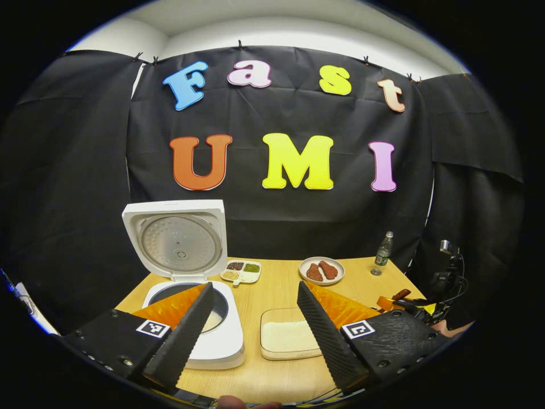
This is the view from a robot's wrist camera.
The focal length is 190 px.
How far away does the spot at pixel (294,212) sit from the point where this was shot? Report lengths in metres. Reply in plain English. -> Estimated at 0.812 meters.
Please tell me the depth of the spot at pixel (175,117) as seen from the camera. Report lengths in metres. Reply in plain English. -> The depth is 0.693 meters.
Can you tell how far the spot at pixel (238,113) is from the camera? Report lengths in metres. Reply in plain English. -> I'd say 0.720 meters.
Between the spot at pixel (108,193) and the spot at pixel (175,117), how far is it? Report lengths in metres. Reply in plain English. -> roughly 0.516 meters
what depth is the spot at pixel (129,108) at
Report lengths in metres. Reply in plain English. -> Approximately 0.577 meters.
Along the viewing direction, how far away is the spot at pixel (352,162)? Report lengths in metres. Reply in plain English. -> Its depth is about 0.761 meters.
